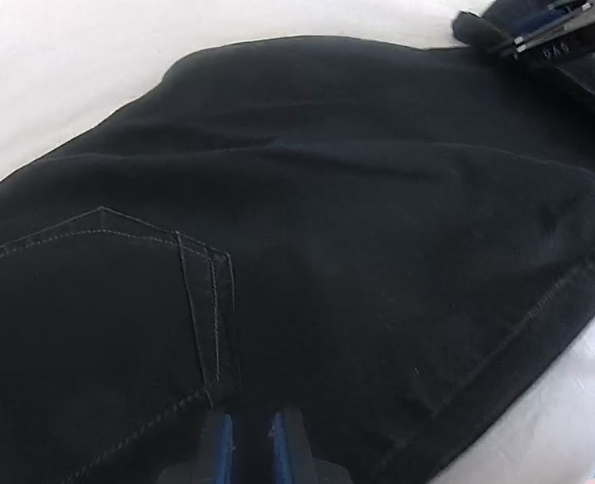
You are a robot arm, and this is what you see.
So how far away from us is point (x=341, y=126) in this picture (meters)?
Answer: around 0.252 m
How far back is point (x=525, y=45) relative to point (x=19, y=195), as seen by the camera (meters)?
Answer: around 0.093 m
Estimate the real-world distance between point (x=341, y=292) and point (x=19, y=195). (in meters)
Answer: around 0.160 m
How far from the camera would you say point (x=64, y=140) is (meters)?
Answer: around 0.237 m
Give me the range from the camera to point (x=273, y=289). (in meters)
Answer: around 0.182 m
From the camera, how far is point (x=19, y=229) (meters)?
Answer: around 0.195 m
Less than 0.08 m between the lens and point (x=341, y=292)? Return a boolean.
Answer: false
